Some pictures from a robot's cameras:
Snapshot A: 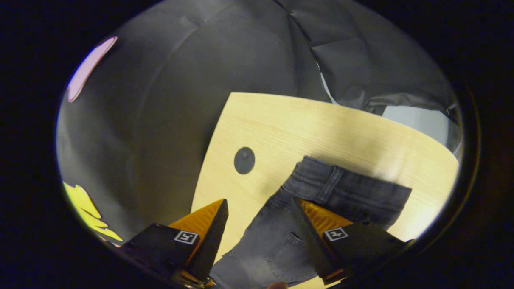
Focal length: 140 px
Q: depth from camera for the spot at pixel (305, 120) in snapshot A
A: The spot at pixel (305, 120) in snapshot A lies at roughly 19.2 cm from the camera.
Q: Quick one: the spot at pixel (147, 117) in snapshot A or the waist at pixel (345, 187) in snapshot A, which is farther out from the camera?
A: Between the waist at pixel (345, 187) in snapshot A and the spot at pixel (147, 117) in snapshot A, the more distant from the lens is the spot at pixel (147, 117) in snapshot A.
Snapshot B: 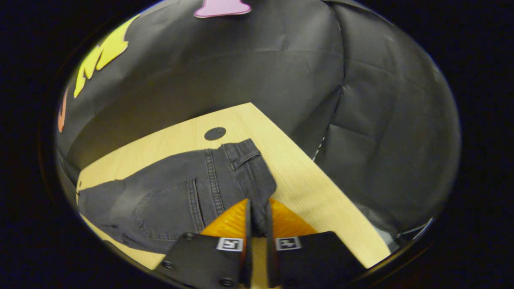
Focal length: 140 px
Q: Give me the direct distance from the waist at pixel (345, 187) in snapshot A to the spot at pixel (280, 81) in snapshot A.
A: The waist at pixel (345, 187) in snapshot A and the spot at pixel (280, 81) in snapshot A are 39.5 cm apart.
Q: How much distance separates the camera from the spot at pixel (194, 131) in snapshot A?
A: From where the picture was taken, the spot at pixel (194, 131) in snapshot A is about 30.8 cm away.
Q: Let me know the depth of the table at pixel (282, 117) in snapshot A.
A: The camera's distance to the table at pixel (282, 117) in snapshot A comes out to 22.2 cm.
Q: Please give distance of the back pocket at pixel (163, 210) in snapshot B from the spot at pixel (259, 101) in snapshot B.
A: The spot at pixel (259, 101) in snapshot B lies at a distance from the back pocket at pixel (163, 210) in snapshot B of about 42.2 cm.
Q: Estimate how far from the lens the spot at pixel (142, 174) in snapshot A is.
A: The spot at pixel (142, 174) in snapshot A is at a depth of 22.5 cm.
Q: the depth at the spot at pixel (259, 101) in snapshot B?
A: The estimated depth of the spot at pixel (259, 101) in snapshot B from the camera is 43.1 cm.
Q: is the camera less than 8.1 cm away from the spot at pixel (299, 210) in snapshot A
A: no
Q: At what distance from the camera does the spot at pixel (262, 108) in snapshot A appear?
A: The distance from the camera to the spot at pixel (262, 108) in snapshot A is 25.7 cm.
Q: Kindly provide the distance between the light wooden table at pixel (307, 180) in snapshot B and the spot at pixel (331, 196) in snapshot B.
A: Between the light wooden table at pixel (307, 180) in snapshot B and the spot at pixel (331, 196) in snapshot B, the distance is 4.4 cm.
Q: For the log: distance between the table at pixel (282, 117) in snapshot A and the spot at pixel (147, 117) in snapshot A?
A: From the table at pixel (282, 117) in snapshot A to the spot at pixel (147, 117) in snapshot A it is 26.7 cm.
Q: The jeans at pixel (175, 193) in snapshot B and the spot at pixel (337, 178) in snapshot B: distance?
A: Going straight from the jeans at pixel (175, 193) in snapshot B to the spot at pixel (337, 178) in snapshot B covers 80.9 cm.
